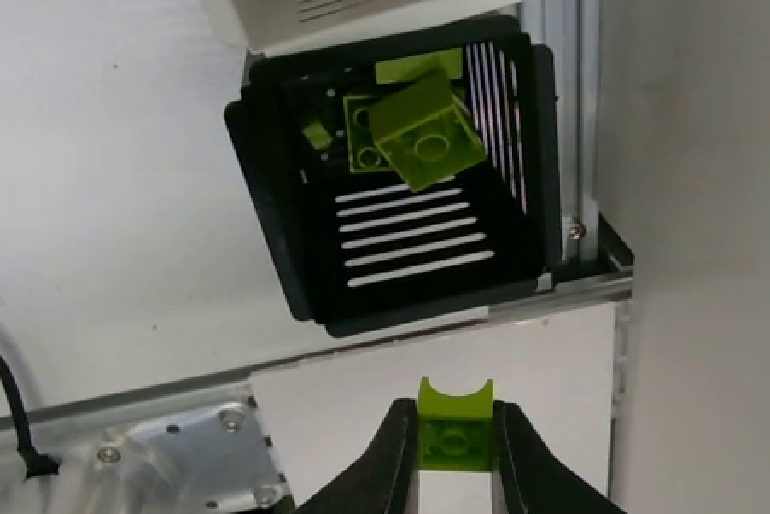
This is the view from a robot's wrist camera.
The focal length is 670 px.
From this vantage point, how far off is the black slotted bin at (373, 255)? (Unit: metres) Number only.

0.238

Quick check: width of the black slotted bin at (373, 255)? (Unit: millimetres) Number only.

85

